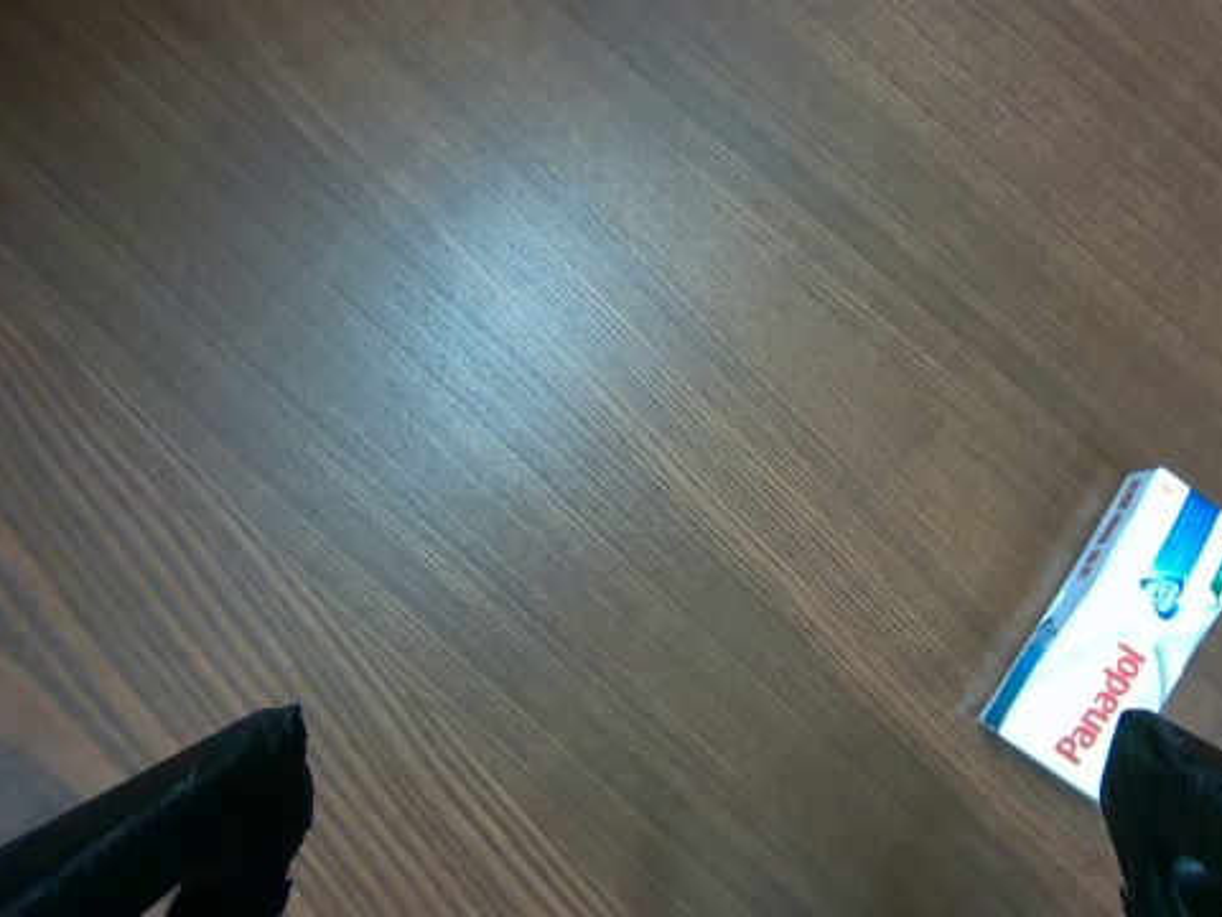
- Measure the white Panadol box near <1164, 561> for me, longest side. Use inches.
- 4.6 in
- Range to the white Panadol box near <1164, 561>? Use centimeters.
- 30.9 cm
